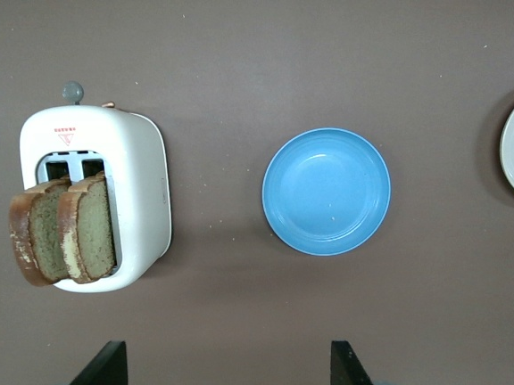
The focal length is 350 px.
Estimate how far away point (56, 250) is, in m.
0.370
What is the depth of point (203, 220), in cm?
56.4
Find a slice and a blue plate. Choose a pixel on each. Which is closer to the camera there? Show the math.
Slice: pixel (33, 231), depth ~ 33.4 cm
Blue plate: pixel (327, 178), depth ~ 54.6 cm
Comparison: 33.4 < 54.6
Closer to the camera: slice
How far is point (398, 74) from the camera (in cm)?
52.1
